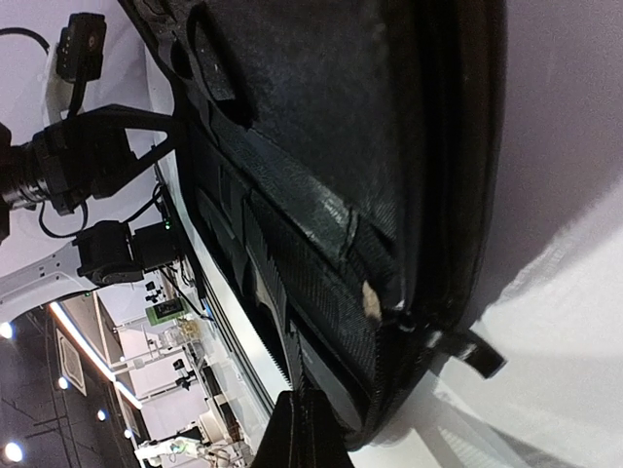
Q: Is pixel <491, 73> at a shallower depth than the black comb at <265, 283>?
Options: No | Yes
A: Yes
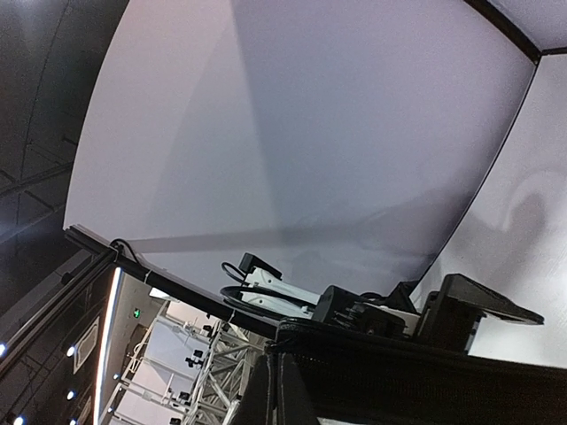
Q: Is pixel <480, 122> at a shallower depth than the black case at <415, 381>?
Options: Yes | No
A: No
